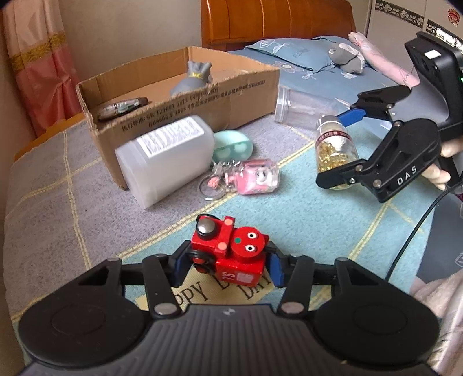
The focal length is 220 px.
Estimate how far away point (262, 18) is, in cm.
93.7
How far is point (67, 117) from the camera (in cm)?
58.4
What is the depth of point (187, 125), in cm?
18.3
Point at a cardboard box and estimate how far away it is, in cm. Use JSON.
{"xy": [242, 93], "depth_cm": 24.4}
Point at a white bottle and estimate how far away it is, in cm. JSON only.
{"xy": [167, 157], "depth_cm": 16.9}
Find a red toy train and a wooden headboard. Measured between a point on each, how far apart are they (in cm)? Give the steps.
Red toy train: at (224, 251), depth: about 11.5 cm
Wooden headboard: at (232, 25), depth: about 87.5 cm
Difference in the image plane: about 91.8 cm
Depth difference = 87.5 - 11.5 = 76.0 cm
Distance = sqrt(difference in the image plane^2 + depth difference^2) = sqrt(91.8^2 + 76.0^2) = 119.2 cm
